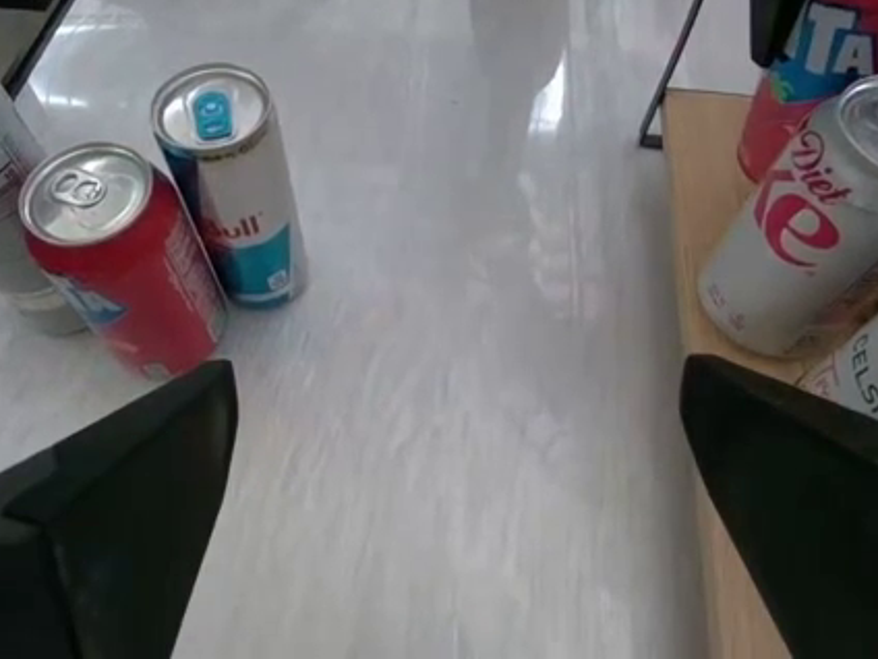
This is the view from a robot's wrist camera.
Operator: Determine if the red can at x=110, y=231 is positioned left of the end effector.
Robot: yes
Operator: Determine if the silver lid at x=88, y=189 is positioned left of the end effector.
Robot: yes
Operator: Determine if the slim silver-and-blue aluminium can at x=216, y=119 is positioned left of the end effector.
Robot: yes
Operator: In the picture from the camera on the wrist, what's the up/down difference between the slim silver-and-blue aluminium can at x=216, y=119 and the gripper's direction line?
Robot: up: 0.9in
